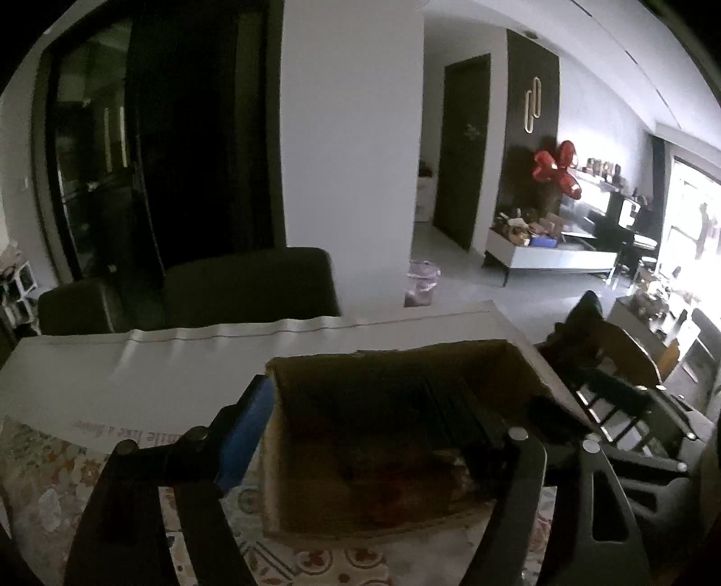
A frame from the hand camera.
Tell me how far into the scene the spot at [212, 379] sits, measured from the camera. [millimeters] Format: JSON
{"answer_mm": 382}
Tell me the distance between the white sheet at [135, 374] and the spot at [326, 182]. [millimeters] Format: JSON
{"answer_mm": 988}
Give the depth of the sideboard at [549, 257] relative to the camera. [millimeters] Format: JSON
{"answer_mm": 1973}
Relative to the camera, is the spot at [326, 182] nearer than the white sheet at [135, 374]? Format: JSON
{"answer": false}
What distance is the open cardboard box at [383, 374] from the camera at (millimeters)? Format: JSON
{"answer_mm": 242}
Tell me the distance from the viewpoint to the spot at [145, 303]. [millimeters] Format: JSON
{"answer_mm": 1287}
How far away from the viewer does the spot at [536, 317] sit (millimeters)? Format: JSON
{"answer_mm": 1756}
